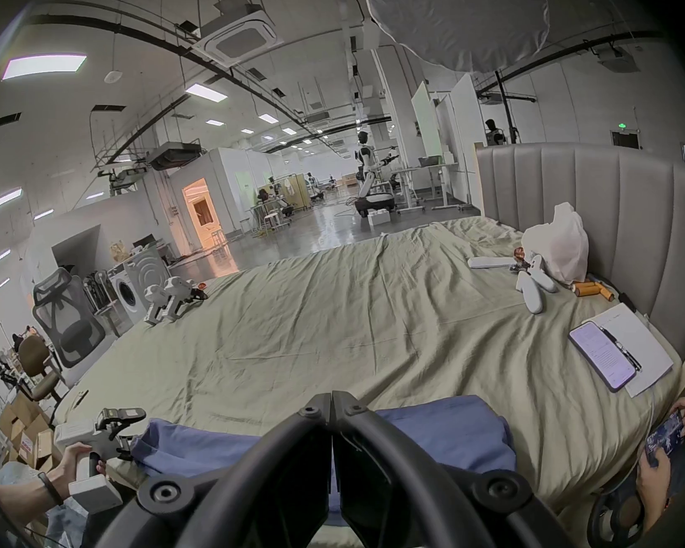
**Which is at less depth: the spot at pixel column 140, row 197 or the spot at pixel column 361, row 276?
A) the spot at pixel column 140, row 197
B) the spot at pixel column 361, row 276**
B

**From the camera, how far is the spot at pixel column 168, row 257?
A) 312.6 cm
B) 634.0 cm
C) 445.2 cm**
B

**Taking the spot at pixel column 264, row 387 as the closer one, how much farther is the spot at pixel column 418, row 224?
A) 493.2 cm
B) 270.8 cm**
B

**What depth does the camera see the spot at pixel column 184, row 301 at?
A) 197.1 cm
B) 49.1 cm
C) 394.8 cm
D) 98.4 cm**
D

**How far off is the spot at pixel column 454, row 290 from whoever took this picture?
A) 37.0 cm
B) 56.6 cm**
B

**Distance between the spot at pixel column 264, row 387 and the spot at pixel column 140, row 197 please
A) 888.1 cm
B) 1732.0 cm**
A

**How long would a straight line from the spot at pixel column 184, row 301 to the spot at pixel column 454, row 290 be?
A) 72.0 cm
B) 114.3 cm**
B

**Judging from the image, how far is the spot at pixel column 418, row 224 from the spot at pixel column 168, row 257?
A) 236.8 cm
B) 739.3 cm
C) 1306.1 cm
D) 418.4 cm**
B

